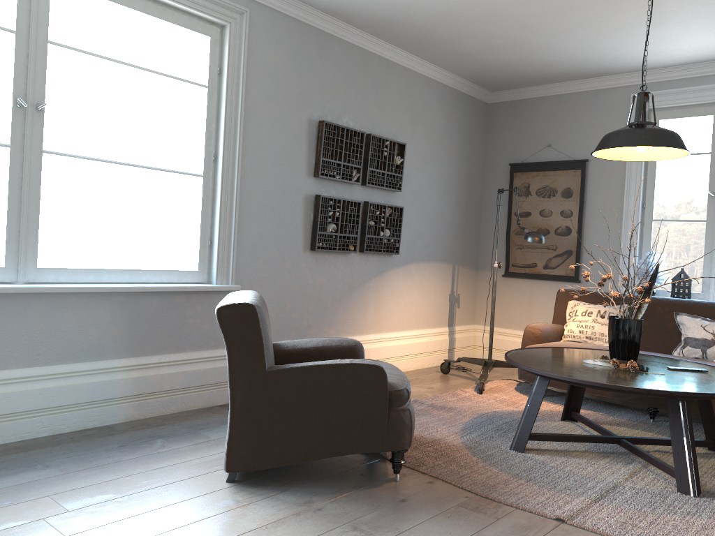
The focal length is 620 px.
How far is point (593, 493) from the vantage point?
9.03 ft

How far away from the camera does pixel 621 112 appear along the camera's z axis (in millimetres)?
5525

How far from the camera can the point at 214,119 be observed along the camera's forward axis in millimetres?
3939

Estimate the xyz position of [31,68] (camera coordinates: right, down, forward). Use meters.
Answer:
(-1.63, -0.98, 3.09)

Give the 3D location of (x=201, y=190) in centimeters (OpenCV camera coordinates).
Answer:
(-98, -47, 390)

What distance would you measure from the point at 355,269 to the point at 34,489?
2.93 meters

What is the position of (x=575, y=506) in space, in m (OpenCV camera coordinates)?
(0.91, 1.02, 2.60)

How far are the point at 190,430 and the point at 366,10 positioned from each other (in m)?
3.03

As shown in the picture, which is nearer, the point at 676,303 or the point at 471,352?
the point at 676,303

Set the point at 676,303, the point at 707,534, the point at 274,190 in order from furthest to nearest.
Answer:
the point at 676,303, the point at 274,190, the point at 707,534

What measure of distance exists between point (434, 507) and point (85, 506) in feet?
4.52

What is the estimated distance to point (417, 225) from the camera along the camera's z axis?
5584mm

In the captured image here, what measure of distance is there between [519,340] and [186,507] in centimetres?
431

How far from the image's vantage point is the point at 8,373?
3052 millimetres

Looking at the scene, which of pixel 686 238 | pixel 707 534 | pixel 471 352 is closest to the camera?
pixel 707 534

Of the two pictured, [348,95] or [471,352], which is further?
[471,352]

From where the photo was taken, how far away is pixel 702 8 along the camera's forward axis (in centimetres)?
400

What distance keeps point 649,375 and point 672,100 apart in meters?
3.07

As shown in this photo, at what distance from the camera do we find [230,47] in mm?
3936

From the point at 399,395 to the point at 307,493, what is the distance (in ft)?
1.89

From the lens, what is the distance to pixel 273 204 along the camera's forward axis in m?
4.29

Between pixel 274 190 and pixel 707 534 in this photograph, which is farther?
pixel 274 190

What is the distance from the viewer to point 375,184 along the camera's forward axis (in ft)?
16.6
